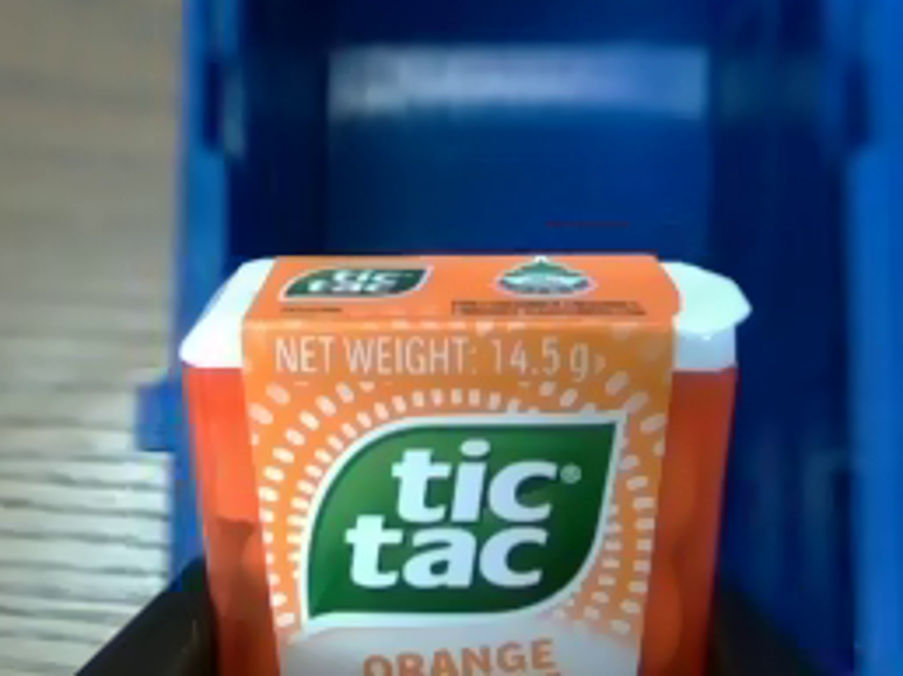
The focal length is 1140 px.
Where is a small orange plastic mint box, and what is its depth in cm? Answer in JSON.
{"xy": [456, 408], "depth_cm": 6.8}
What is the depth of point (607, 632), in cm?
7.1
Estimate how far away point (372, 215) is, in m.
0.237
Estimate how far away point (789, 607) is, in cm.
17.6
